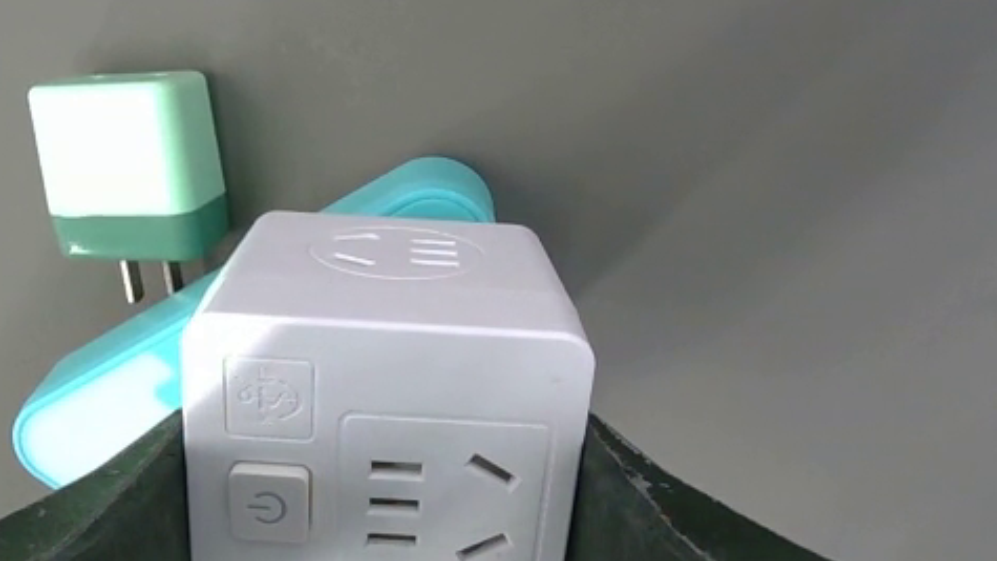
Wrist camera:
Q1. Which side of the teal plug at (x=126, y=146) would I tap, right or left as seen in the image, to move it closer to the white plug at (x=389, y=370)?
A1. Left.

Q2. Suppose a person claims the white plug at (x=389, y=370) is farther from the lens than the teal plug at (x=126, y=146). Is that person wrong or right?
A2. Wrong.

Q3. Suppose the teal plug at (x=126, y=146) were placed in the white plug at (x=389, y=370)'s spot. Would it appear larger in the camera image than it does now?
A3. Yes.

